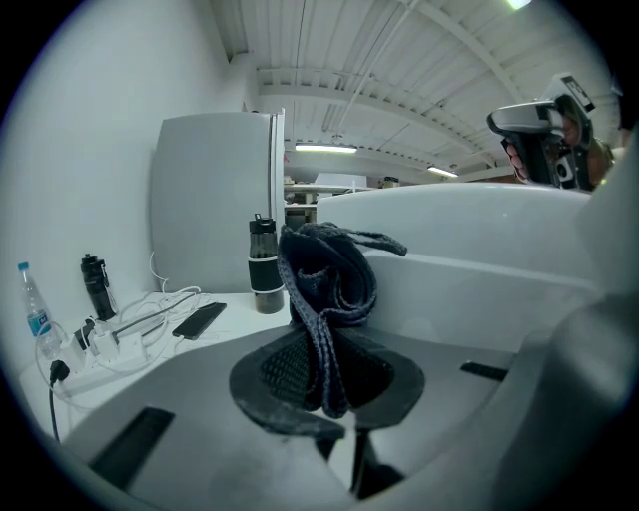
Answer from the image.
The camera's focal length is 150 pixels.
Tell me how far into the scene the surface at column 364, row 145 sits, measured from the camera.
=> The depth of the surface at column 364, row 145 is 3.05 meters.
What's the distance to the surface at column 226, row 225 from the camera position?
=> The range from the camera to the surface at column 226, row 225 is 0.52 meters.
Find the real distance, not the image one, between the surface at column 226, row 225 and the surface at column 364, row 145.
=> distance from the surface at column 226, row 225 to the surface at column 364, row 145 is roughly 3.74 meters
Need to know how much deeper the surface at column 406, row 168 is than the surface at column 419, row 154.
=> Behind the surface at column 419, row 154, at a greater camera distance, sits the surface at column 406, row 168, by 0.66 meters.
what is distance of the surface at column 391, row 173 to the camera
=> The estimated depth of the surface at column 391, row 173 from the camera is 3.68 meters.
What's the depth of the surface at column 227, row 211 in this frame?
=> The depth at the surface at column 227, row 211 is 0.51 meters.
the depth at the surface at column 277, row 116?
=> The range from the camera to the surface at column 277, row 116 is 0.51 meters.
